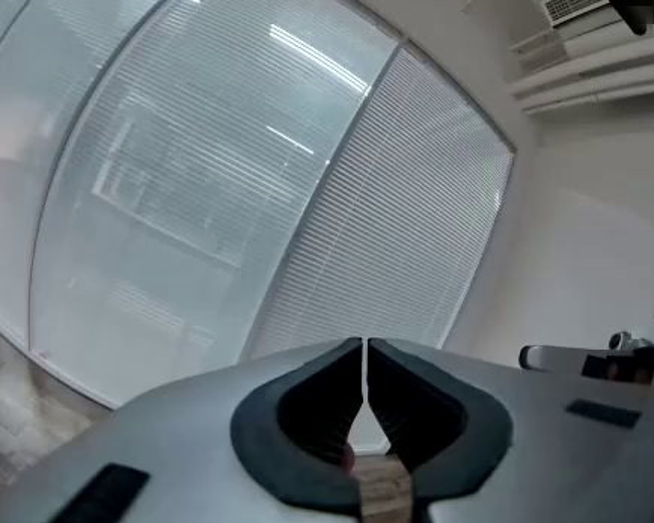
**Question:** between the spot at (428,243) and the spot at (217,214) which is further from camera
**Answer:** the spot at (428,243)

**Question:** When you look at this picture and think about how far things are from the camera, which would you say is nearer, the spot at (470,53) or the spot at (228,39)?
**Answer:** the spot at (228,39)

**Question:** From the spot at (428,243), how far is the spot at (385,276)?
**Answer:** 308 mm

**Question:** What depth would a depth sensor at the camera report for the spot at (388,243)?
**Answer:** 1076 mm

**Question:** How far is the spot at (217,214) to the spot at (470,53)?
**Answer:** 1762 mm

